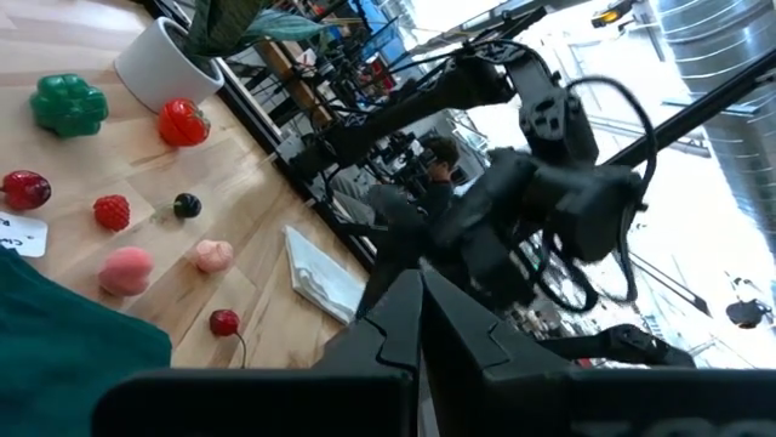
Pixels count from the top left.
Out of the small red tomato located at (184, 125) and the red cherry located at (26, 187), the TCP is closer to the red cherry.
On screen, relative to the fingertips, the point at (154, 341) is lower.
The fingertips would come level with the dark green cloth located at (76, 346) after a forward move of 8.2 cm.
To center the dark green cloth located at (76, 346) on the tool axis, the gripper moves 18.4 cm left and 8.3 cm down.
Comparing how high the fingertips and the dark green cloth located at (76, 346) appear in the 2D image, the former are higher.
